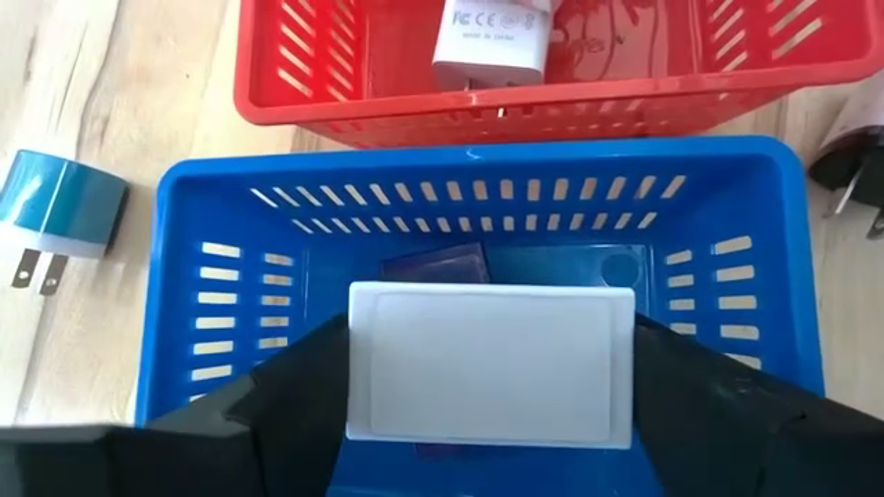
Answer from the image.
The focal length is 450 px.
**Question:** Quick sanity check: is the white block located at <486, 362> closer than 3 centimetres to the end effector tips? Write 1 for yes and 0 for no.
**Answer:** 1

